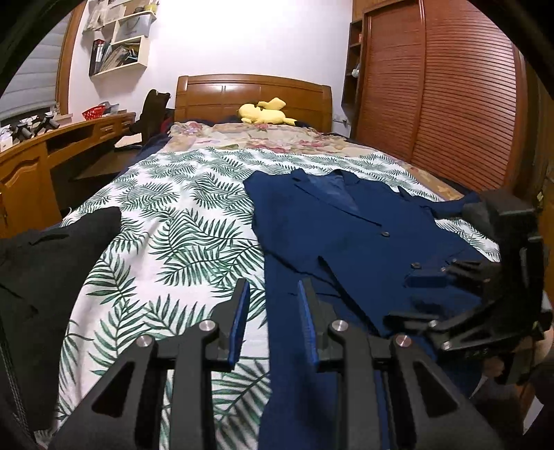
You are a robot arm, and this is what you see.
Distance between the leaf-print bed sheet at (180, 225) and the navy blue jacket at (346, 235) please
(A) 28.2 cm (B) 68.5 cm (C) 44.0 cm (D) 18.1 cm
(A) 28.2 cm
The wooden headboard at (252, 93) to the yellow plush toy at (266, 111), how far?
(A) 25.9 cm (B) 13.2 cm (C) 6.7 cm (D) 50.8 cm
(A) 25.9 cm
Measure how far pixel (195, 313) and pixel (420, 145) are from each other.
(A) 587.1 cm (B) 139.5 cm (C) 286.1 cm (D) 68.0 cm
(B) 139.5 cm
If you measured straight from pixel (264, 56) to pixel (304, 242) with a ruler, what would you get?
(A) 71.7 cm (B) 42.8 cm (C) 120.2 cm (D) 201.5 cm
(D) 201.5 cm
I'd like to know the distance between pixel (199, 340) and pixel (156, 366).
2.1 cm.
what depth is pixel (195, 313) at
(A) 10.3 cm (B) 5.3 cm (C) 19.8 cm (D) 38.3 cm
(C) 19.8 cm
Find the depth of the leaf-print bed sheet at (180, 225).
(A) 21.9 cm (B) 14.7 cm (C) 32.8 cm
(C) 32.8 cm
I'd like the distance from the camera to the wooden headboard at (252, 93).
(A) 112.0 cm (B) 225.7 cm (C) 159.0 cm
(C) 159.0 cm
